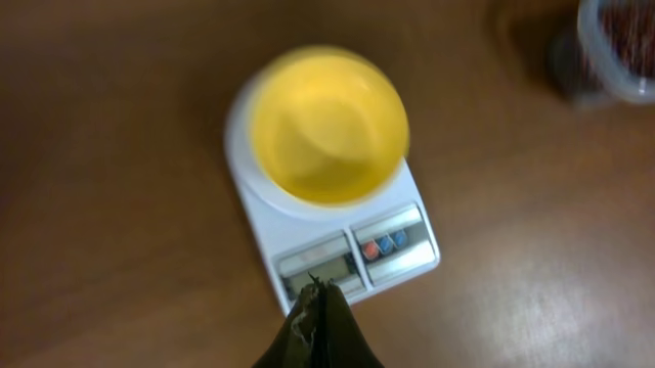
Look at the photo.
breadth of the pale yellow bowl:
117 mm.
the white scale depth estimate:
300 mm.
